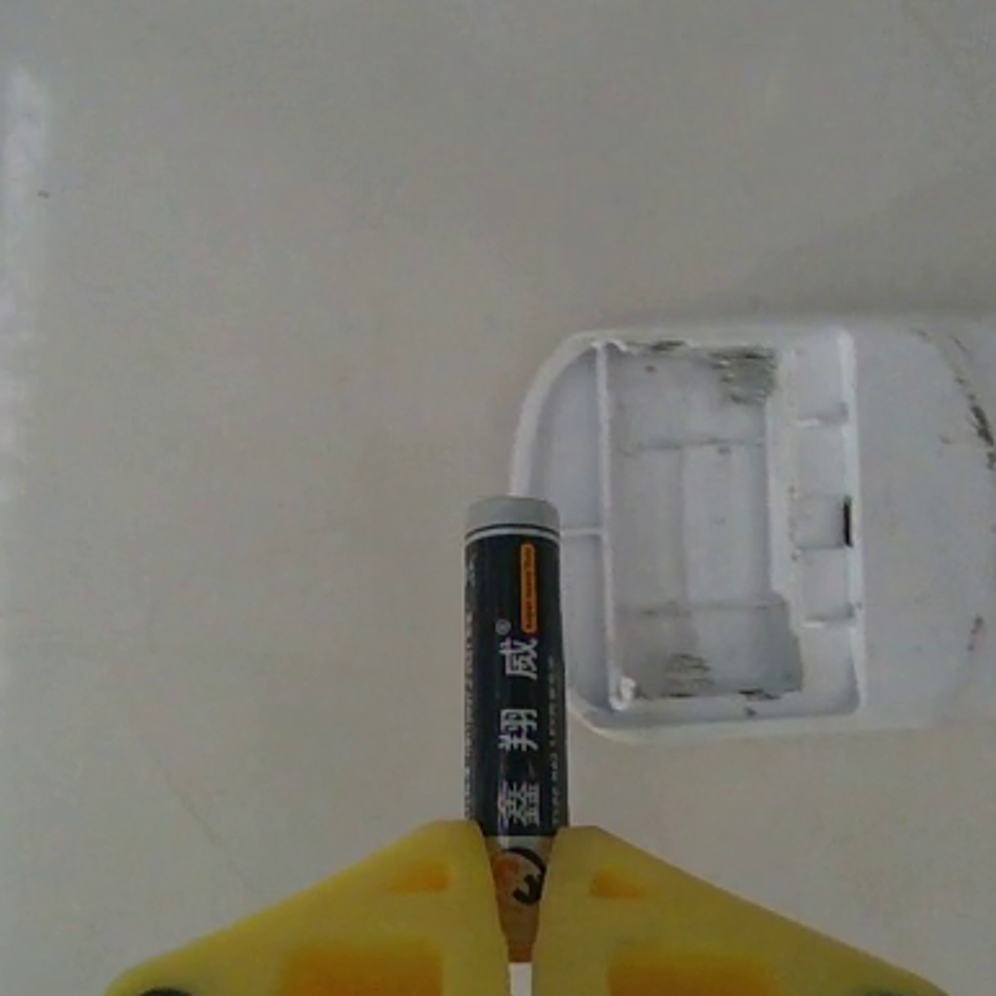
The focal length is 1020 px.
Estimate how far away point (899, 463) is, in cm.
13.0
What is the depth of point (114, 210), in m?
0.14
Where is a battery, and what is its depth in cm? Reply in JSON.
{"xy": [512, 543], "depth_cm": 9.7}
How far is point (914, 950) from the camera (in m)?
0.15
